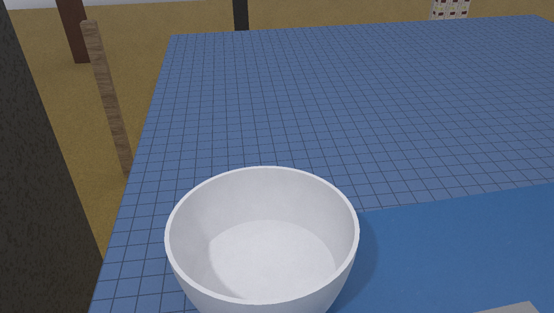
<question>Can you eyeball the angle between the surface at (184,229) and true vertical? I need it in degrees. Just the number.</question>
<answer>10</answer>
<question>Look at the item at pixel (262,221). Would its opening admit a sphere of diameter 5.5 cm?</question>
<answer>yes</answer>
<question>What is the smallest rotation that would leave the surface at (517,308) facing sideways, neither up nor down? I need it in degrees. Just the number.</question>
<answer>90</answer>
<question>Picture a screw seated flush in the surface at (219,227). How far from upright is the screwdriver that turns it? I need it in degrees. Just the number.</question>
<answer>73</answer>
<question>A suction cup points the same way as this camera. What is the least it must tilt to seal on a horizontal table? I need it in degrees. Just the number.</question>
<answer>55</answer>
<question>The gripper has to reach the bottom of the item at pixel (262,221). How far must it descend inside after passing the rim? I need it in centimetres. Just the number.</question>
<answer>4.7</answer>
